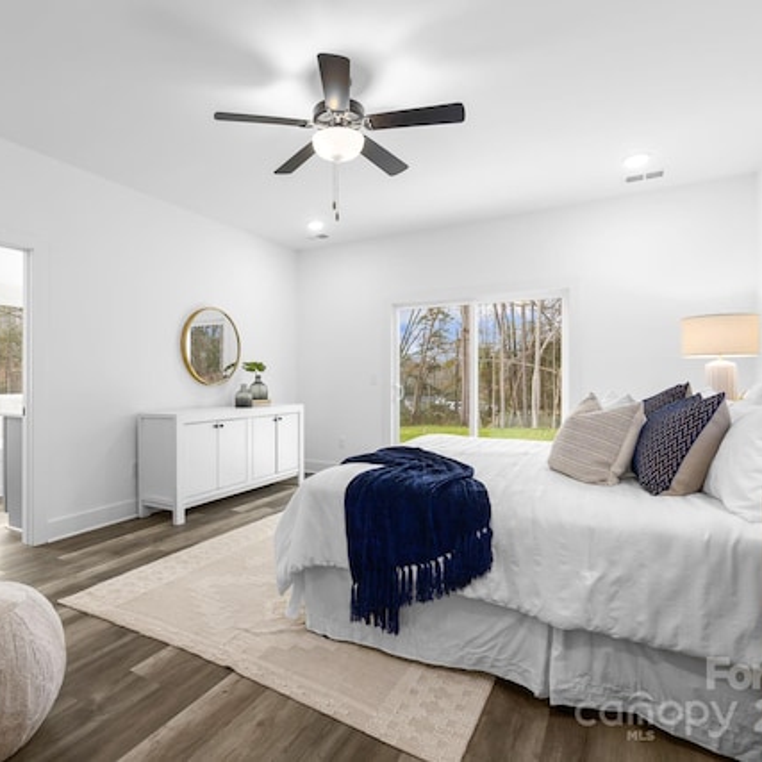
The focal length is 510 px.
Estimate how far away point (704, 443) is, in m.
1.866
